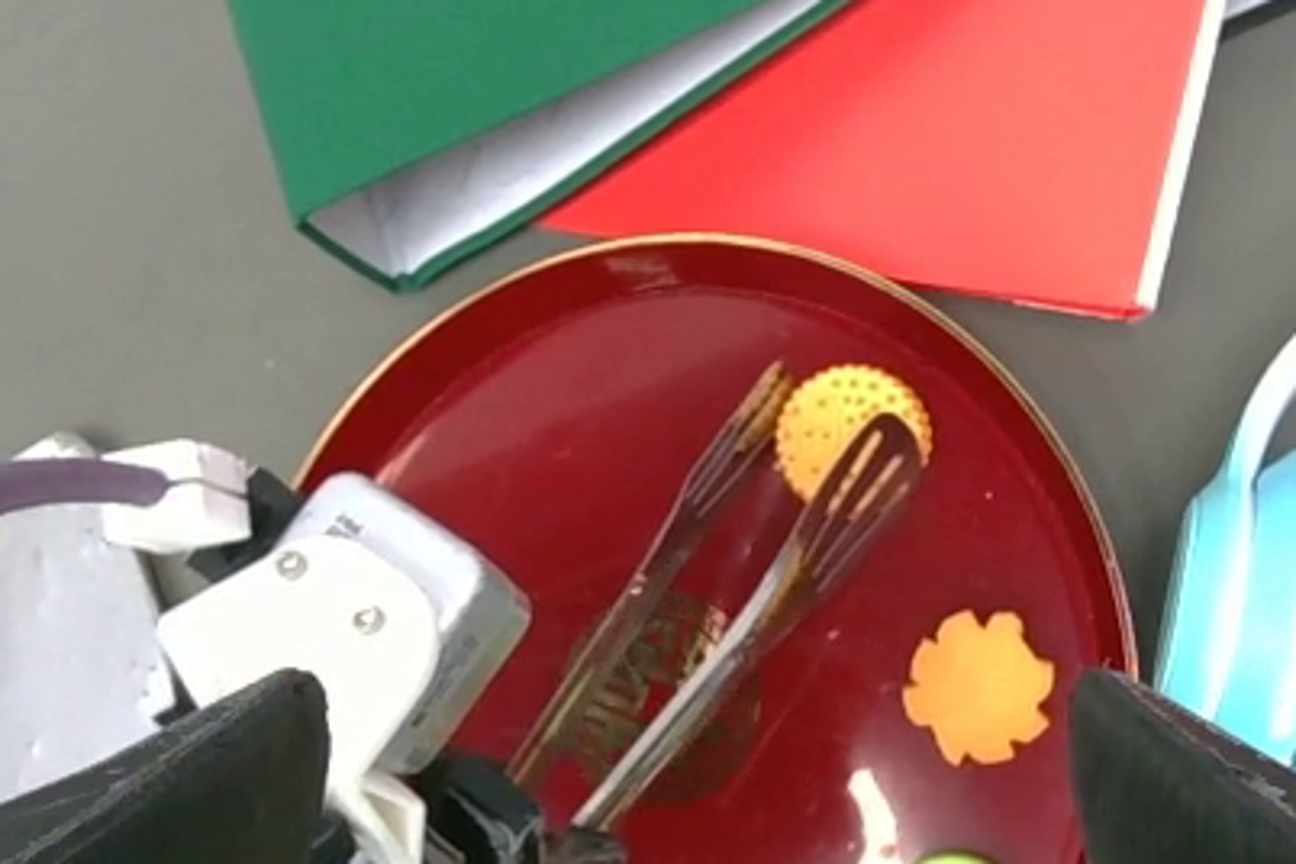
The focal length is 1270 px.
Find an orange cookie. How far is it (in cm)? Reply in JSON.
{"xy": [978, 685], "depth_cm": 36.9}
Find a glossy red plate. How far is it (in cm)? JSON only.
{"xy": [543, 417], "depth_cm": 44.4}
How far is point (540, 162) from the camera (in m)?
0.450
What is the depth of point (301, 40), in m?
0.418
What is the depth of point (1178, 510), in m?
0.377
